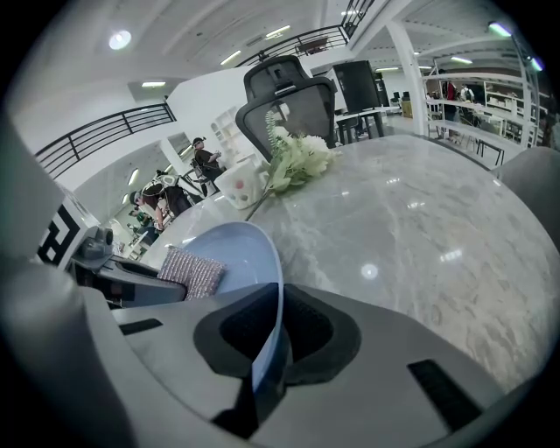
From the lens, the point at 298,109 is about 0.537 m away.
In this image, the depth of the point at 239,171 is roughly 0.250 m.
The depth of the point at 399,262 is 0.091 m.
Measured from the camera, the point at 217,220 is 0.332 m away.
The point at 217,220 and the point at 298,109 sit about 0.629 m from each other.
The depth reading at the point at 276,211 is 0.237 m.
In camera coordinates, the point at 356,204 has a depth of 0.165 m.
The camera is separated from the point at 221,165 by 3.634 m.
